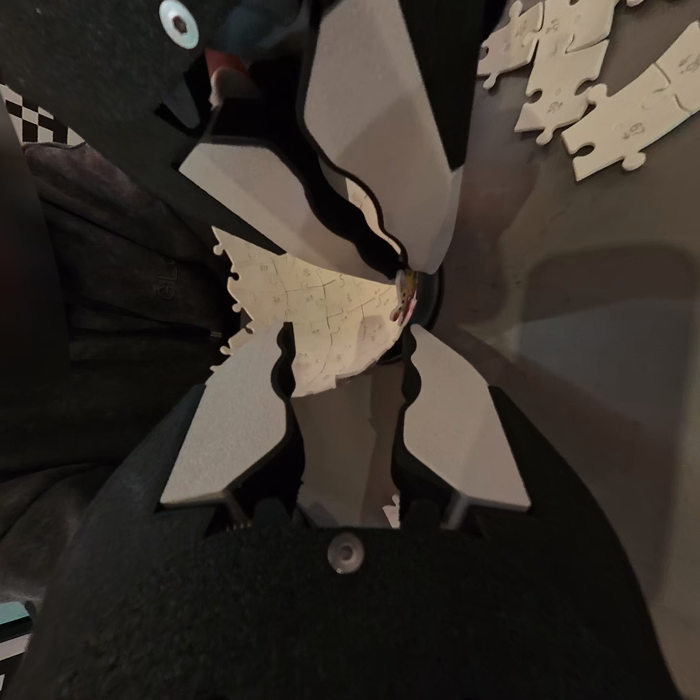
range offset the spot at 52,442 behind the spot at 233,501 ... 25 centimetres
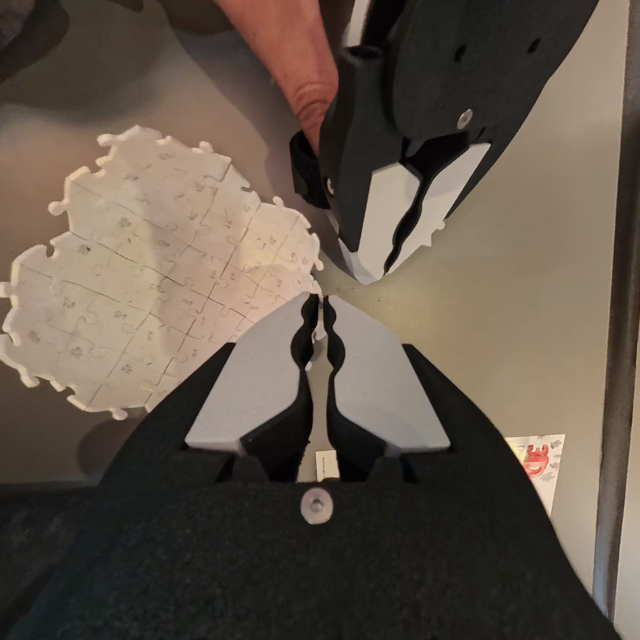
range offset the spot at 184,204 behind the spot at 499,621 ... 10 centimetres
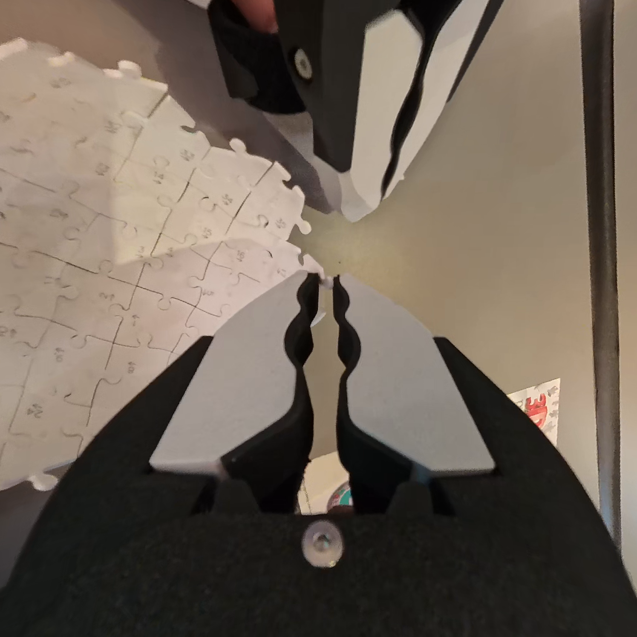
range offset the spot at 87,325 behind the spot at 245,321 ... 4 centimetres
